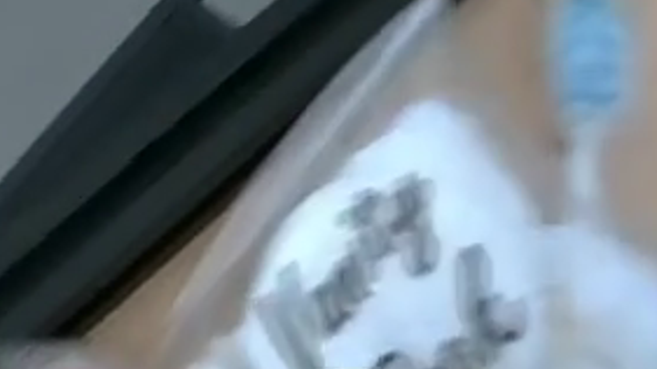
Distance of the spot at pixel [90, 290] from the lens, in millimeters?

155 millimeters from the camera.

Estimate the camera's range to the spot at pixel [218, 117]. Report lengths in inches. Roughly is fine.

6 inches.

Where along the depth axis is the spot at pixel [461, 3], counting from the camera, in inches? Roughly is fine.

Estimated at 7 inches.

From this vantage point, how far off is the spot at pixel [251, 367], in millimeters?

Roughly 150 millimeters.

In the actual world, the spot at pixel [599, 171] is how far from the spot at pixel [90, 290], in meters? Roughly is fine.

Just about 0.10 meters.

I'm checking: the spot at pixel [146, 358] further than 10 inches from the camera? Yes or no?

No.

